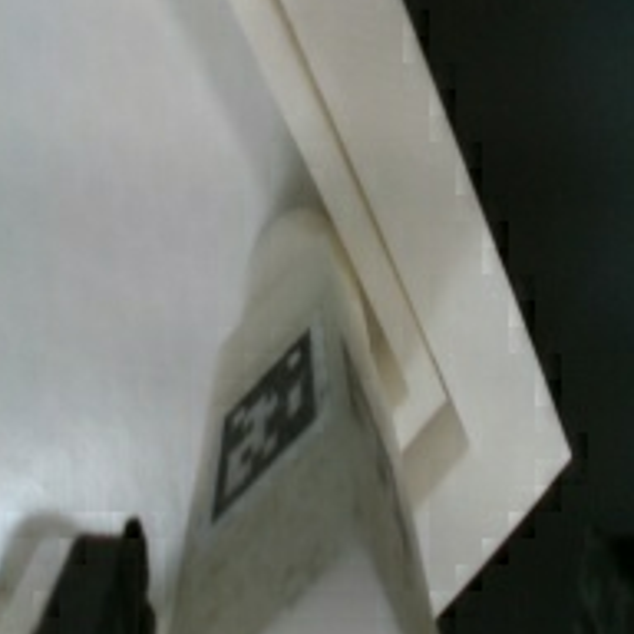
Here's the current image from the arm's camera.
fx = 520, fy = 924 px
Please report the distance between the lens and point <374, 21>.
10.7 cm
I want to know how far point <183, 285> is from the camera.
14.4 cm
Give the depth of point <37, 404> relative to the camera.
15.0 cm
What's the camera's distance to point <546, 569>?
17.5 cm
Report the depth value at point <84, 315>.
14.5 cm
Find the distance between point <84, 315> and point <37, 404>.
2.1 cm
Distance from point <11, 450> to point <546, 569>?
16.8 cm
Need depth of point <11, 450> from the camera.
15.2 cm
